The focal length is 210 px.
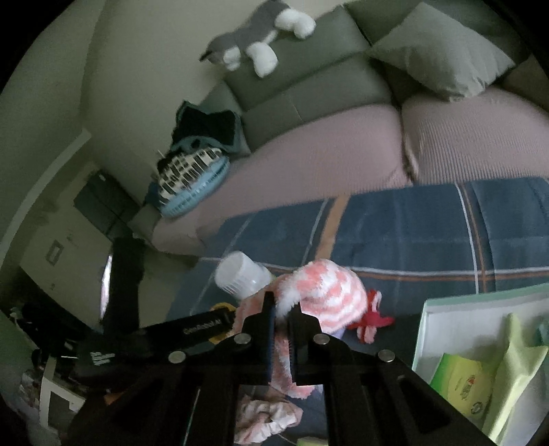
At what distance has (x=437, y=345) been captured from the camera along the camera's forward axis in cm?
13.2

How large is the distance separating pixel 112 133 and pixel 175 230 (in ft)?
7.173

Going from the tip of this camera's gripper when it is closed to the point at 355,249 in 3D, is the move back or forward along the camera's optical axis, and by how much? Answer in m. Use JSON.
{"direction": "forward", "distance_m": 0.128}

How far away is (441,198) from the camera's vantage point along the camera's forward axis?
21.9cm

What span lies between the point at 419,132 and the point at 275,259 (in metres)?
0.424

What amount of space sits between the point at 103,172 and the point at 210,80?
3260 mm

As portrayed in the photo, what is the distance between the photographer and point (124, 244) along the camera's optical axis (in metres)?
0.124

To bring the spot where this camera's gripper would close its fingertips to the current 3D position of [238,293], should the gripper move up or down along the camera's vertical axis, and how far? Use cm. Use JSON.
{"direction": "down", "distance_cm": 2.2}

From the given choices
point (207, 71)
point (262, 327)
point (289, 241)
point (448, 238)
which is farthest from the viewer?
point (207, 71)

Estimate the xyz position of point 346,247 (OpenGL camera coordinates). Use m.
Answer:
(0.090, -0.007, -0.269)

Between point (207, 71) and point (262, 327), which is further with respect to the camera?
point (207, 71)

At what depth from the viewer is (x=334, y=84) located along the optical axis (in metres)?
0.635

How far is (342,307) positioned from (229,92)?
4.238 ft

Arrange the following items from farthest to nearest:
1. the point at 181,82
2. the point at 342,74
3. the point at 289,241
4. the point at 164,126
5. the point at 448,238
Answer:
the point at 164,126 > the point at 181,82 > the point at 342,74 > the point at 289,241 > the point at 448,238

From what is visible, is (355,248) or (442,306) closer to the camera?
(442,306)

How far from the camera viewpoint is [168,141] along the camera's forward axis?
1625 millimetres

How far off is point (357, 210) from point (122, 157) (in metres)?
3.106

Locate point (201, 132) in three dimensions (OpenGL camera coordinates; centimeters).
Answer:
(-41.0, 58.8, -96.8)

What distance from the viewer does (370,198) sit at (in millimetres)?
305

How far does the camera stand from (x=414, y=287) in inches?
7.22

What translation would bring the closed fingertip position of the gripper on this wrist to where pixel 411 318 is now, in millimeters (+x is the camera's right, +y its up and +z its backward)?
(129, -38, -38)

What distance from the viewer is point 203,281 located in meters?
0.418

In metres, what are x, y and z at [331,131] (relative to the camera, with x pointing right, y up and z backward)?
(0.167, 0.348, -0.585)

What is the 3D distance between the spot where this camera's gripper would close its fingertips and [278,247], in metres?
0.232

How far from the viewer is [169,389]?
4.8 centimetres

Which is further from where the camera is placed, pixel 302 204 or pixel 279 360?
pixel 302 204

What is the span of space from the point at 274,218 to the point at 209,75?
1.238m
